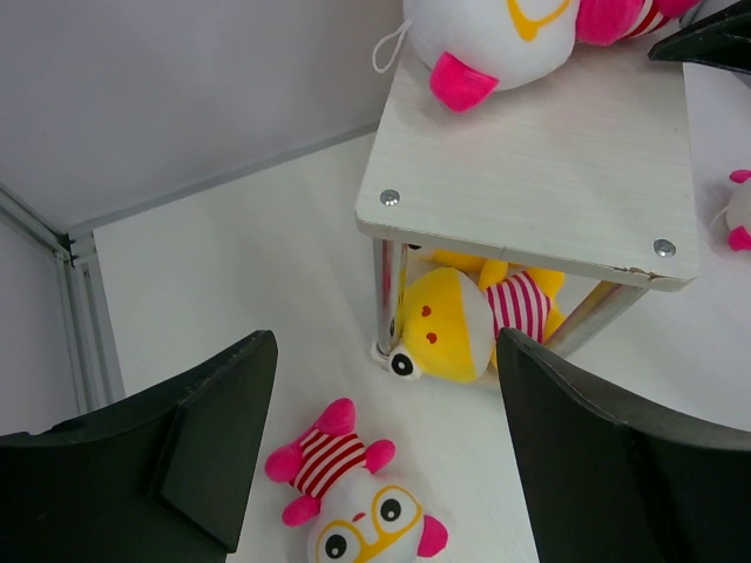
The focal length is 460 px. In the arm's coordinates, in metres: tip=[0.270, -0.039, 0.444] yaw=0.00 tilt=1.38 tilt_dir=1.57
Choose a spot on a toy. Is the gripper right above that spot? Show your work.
Toy: at (452, 319)
Where the gripper would land: (397, 475)
Error right in the image ≈ 0.056 m
Error up in the image ≈ 0.133 m
Image right, in the arm's axes = (cos(yaw), sin(yaw)) = (cos(0.00), sin(0.00)) = (1.000, 0.000)
Image up, in the arm's axes = (-sin(yaw), cos(yaw)) = (0.000, 1.000)
Move = error right × image right + error up × image up = 0.056 × (1.000, 0.000) + 0.133 × (0.000, 1.000) = (0.056, 0.133) m
Goal = tip + move = (0.270, -0.039) + (0.056, 0.133) = (0.326, 0.094) m
Distance to move = √(0.056² + 0.133²) = 0.144 m
Lined up (within 0.02 m)? 0.144 ≥ 0.02, so no
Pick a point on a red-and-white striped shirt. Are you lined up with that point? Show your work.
Red-and-white striped shirt: at (520, 305)
Where the gripper would land: (397, 475)
Error right in the image ≈ 0.129 m
Error up in the image ≈ 0.153 m
Image right, in the arm's axes = (cos(yaw), sin(yaw)) = (cos(0.00), sin(0.00)) = (1.000, 0.000)
Image up, in the arm's axes = (-sin(yaw), cos(yaw)) = (0.000, 1.000)
Move = error right × image right + error up × image up = 0.129 × (1.000, 0.000) + 0.153 × (0.000, 1.000) = (0.129, 0.153) m
Goal = tip + move = (0.270, -0.039) + (0.129, 0.153) = (0.399, 0.114) m
Distance to move = √(0.129² + 0.153²) = 0.200 m
Lined up (within 0.02 m)? 0.200 ≥ 0.02, so no
